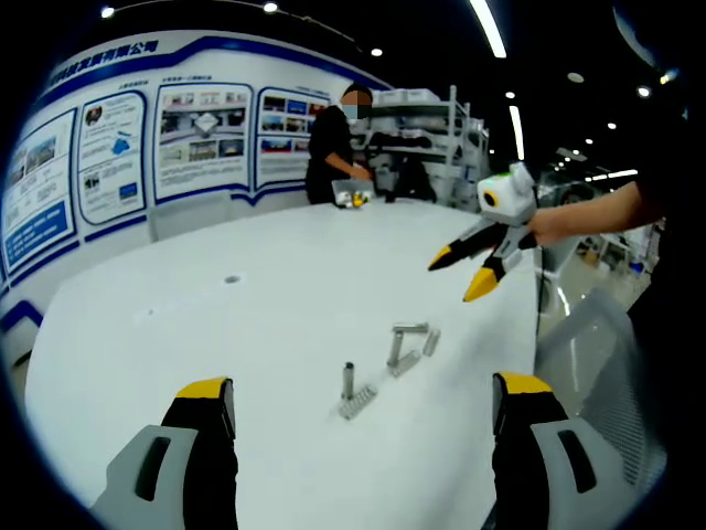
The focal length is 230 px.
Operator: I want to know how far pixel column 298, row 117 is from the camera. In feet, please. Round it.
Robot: About 7 ft
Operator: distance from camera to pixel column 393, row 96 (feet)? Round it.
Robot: About 7 ft
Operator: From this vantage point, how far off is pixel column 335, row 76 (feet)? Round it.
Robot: About 7 ft
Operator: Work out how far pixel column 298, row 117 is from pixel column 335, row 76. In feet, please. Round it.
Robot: About 3 ft
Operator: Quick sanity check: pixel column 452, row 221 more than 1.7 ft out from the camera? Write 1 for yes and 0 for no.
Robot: 1
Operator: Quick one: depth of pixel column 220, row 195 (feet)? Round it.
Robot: About 3 ft
